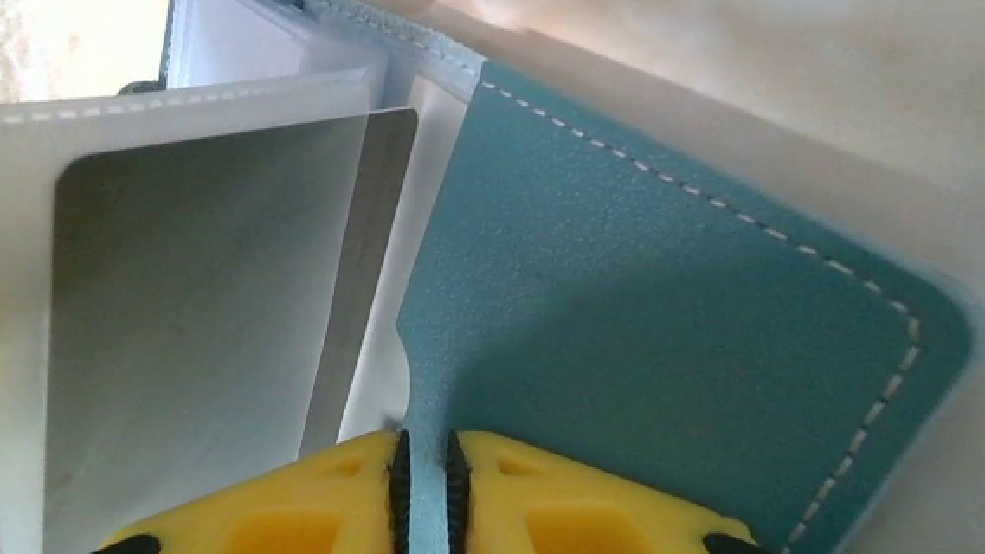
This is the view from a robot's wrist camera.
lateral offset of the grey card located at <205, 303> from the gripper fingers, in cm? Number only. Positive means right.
-2.9
